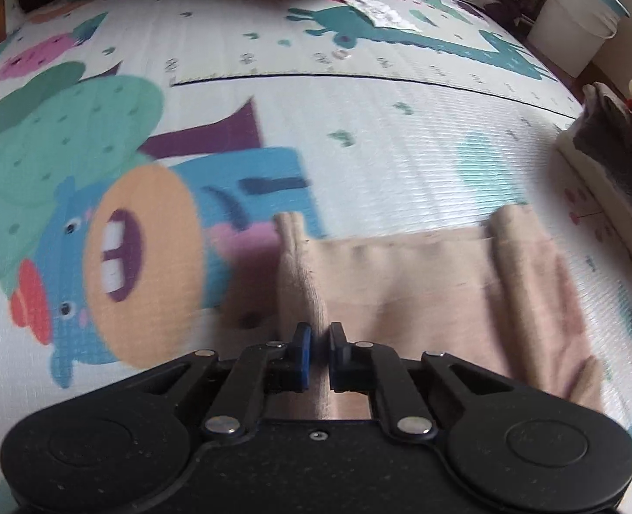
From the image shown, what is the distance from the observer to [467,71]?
1.537ft

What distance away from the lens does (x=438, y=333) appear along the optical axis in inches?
8.49

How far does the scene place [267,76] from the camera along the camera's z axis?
33.9 centimetres

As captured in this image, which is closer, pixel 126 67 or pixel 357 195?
pixel 357 195

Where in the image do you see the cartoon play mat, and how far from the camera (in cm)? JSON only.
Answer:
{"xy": [361, 118], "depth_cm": 33.0}

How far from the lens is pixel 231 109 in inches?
11.86

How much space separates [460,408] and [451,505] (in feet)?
0.10

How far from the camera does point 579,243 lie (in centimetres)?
32.3

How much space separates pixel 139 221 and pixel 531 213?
0.37 meters

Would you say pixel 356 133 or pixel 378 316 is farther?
pixel 356 133

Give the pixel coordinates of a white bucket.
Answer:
(579, 22)

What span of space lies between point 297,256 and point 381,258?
3.45 inches

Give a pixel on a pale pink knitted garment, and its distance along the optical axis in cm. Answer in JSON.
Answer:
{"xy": [426, 288], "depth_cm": 23.3}

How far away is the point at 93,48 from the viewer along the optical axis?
33.5 centimetres

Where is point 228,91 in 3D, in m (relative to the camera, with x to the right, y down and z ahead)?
(-0.098, -0.184, 0.314)

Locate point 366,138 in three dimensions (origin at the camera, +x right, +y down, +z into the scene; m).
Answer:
(0.052, -0.123, 0.314)

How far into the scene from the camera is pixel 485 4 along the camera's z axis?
0.83 meters

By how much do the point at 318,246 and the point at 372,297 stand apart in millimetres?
56

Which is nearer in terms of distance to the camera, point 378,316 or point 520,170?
point 378,316

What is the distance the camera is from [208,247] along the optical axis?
0.23m
